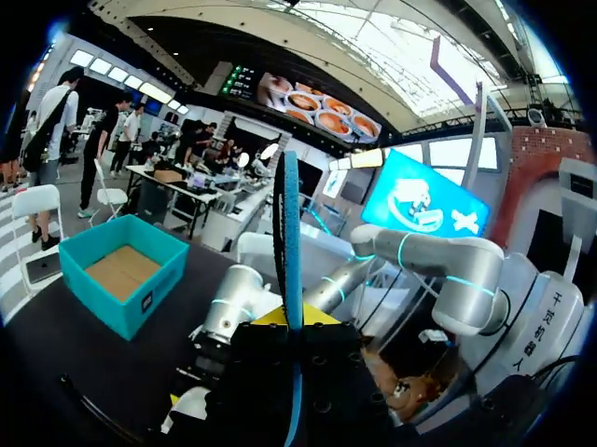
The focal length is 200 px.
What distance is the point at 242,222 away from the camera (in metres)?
2.456

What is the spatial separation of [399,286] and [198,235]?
2.666 metres

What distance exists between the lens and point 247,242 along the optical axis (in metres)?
1.339

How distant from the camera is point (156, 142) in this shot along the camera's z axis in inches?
142.33

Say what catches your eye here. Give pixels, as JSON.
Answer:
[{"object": "insole", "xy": [292, 241]}]

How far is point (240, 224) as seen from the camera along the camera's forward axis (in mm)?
2441

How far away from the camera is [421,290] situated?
1490 mm

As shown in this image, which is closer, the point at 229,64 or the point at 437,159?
the point at 437,159

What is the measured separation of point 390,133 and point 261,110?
15.528 feet

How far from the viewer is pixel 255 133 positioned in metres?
6.620

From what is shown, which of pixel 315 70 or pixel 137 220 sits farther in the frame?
pixel 315 70

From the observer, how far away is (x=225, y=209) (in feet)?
7.986

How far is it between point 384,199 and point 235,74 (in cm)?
720.8

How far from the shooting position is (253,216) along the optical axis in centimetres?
347.9

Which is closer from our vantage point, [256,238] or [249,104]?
[256,238]

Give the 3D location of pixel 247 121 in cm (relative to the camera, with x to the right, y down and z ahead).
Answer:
(-185.2, -400.2, 648.7)

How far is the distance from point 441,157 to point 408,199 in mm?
2237

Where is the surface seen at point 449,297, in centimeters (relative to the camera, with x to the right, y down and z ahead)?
(27.9, 12.8, 26.6)
